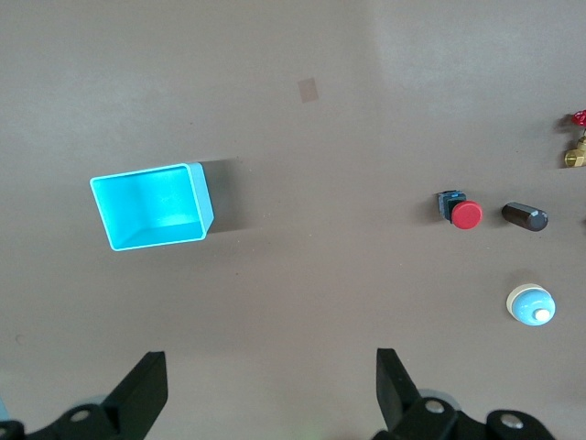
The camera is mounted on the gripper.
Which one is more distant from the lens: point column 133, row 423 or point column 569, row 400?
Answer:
point column 569, row 400
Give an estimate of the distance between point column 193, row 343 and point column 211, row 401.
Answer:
~5.1 in
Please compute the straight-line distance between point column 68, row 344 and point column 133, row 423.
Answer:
~26.0 in
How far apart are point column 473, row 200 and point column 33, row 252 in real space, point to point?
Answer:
~28.3 in
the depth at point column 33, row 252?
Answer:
~23.5 in
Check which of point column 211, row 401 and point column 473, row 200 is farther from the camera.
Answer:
point column 211, row 401
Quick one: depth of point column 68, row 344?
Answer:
~25.6 in
